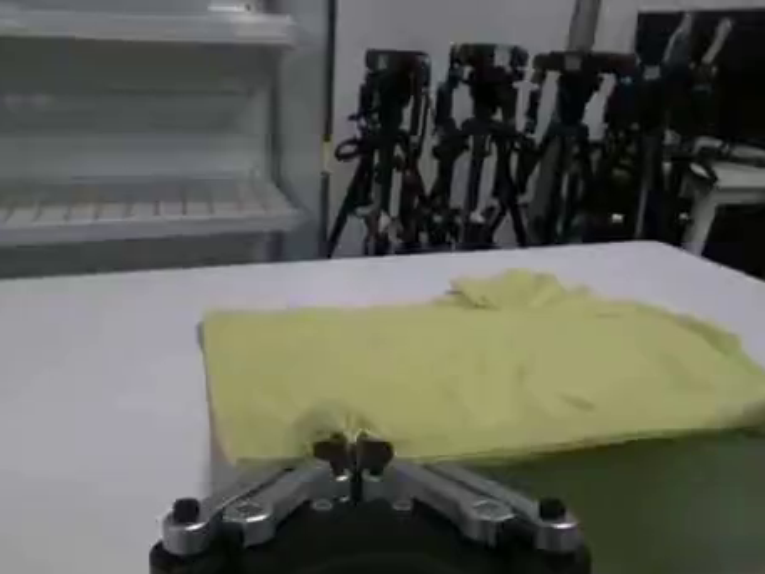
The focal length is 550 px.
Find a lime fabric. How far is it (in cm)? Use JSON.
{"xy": [526, 367], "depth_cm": 49.6}
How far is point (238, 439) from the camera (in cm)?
39.2
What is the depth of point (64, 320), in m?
0.561
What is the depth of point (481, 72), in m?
1.348
